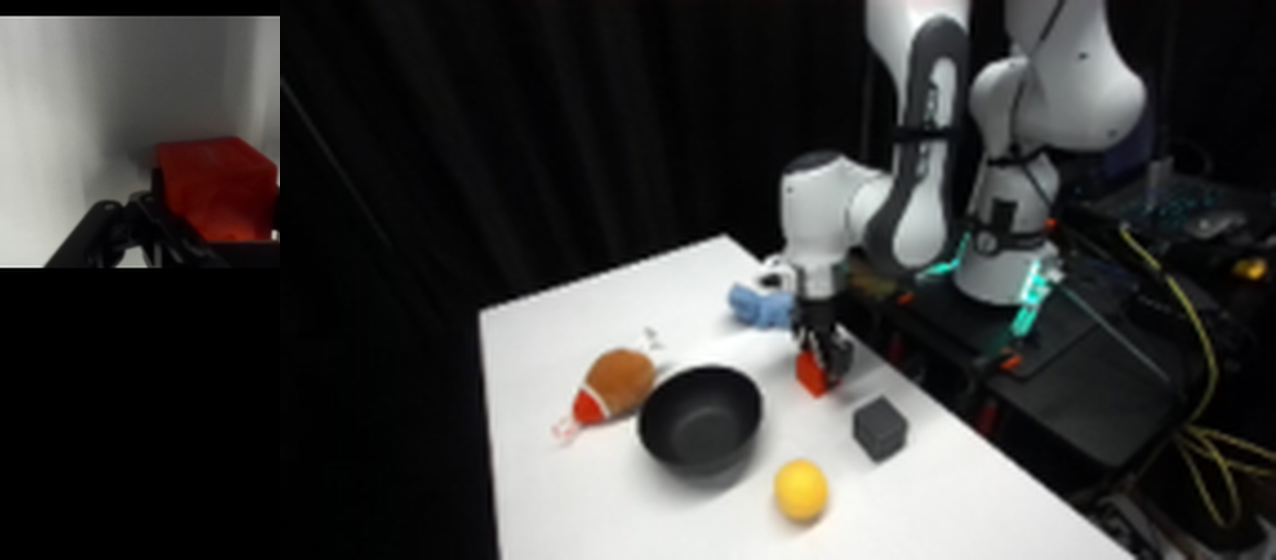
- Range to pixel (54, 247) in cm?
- 18.2 centimeters
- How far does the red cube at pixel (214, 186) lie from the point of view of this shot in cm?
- 12.0 centimeters
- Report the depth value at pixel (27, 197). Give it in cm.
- 17.2 centimeters
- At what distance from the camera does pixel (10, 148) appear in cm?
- 16.4 centimeters
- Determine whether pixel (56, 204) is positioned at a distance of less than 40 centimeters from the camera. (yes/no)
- yes
